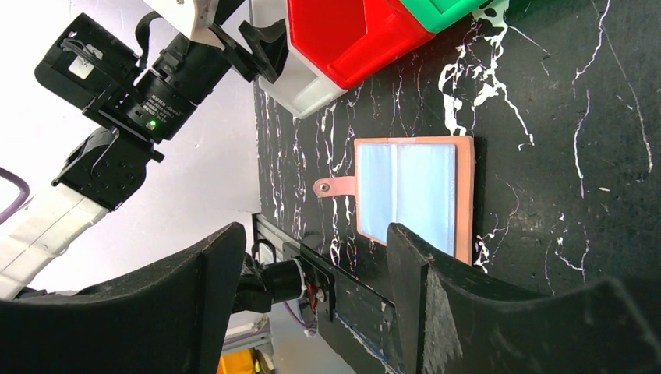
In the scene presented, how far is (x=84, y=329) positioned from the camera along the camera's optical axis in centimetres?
5.1

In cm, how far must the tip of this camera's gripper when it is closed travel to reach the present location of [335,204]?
28.4

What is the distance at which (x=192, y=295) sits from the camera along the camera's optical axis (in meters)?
0.09

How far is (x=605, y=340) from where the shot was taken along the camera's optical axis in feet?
0.12

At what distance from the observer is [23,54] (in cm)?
59.3

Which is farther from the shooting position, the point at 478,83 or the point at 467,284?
the point at 478,83

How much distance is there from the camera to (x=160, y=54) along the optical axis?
0.33 meters

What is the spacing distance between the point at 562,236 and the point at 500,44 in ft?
0.40

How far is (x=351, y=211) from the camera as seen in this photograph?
39.8cm

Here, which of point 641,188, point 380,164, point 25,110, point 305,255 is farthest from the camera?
point 25,110

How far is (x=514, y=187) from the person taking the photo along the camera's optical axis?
0.21m

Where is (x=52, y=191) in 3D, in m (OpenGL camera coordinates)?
(-0.265, -0.001, -0.318)

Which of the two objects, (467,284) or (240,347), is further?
(240,347)

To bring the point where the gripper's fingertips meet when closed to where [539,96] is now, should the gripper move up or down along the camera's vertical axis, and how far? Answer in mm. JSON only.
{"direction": "up", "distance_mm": 71}

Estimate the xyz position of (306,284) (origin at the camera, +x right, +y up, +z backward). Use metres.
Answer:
(-0.038, -0.145, -0.524)

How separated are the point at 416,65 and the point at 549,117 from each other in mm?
122

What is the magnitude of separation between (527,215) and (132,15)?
0.77m

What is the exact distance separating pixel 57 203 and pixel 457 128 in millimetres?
369

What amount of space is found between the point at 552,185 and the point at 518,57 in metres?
0.08

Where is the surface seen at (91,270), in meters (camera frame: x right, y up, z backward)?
(-0.493, -0.165, -0.688)

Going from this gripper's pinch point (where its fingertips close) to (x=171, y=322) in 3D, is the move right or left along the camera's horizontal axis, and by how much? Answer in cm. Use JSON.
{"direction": "left", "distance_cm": 3.0}

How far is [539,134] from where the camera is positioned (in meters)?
0.19

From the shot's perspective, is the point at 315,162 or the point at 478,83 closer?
the point at 478,83

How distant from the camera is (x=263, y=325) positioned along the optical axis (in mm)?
837

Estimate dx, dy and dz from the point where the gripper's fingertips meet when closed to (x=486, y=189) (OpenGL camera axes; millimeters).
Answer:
(112, 18, -77)

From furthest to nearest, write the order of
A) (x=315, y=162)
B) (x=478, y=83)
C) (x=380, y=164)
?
(x=315, y=162) → (x=380, y=164) → (x=478, y=83)

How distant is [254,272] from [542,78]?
422mm
